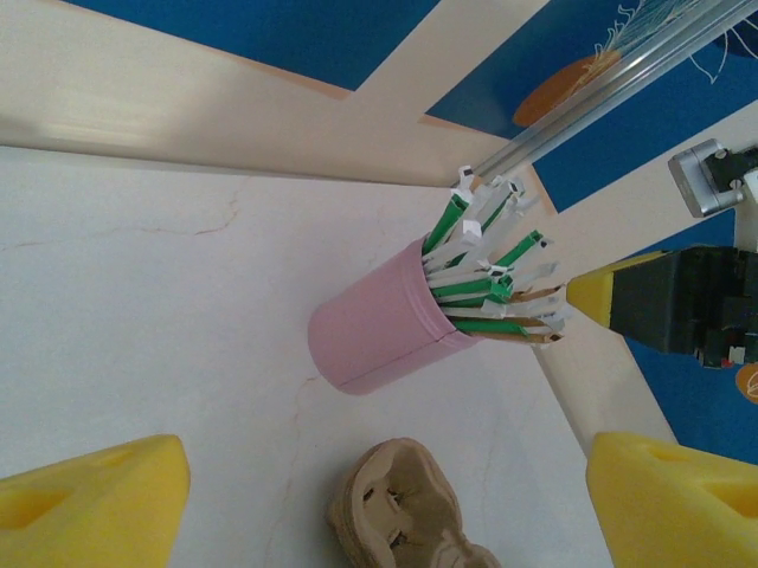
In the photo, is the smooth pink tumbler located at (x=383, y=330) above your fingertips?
yes

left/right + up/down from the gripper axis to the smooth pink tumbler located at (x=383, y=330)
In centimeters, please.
left 0.1 cm; down 13.6 cm

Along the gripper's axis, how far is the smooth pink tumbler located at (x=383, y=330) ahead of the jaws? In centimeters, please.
27.1 cm

